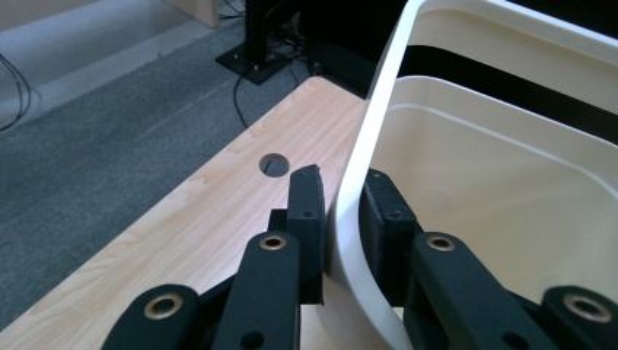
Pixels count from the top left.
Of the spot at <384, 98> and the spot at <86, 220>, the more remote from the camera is the spot at <86, 220>.
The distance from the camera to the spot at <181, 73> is 160.8cm.
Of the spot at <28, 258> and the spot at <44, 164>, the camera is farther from the spot at <44, 164>.
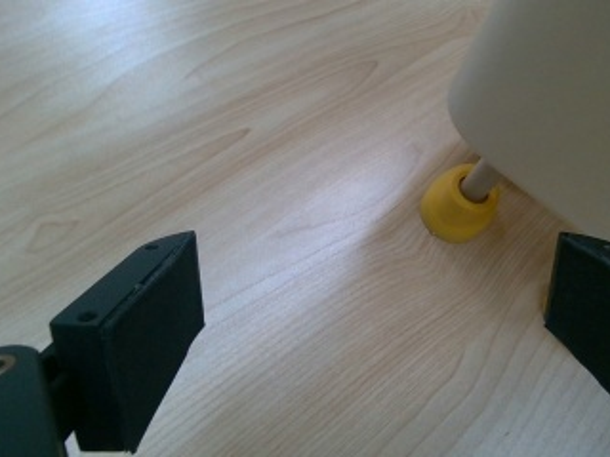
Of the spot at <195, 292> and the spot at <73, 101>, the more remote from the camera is the spot at <73, 101>.
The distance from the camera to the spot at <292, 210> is 20.4cm.
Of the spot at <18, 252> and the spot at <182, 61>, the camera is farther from the spot at <182, 61>.
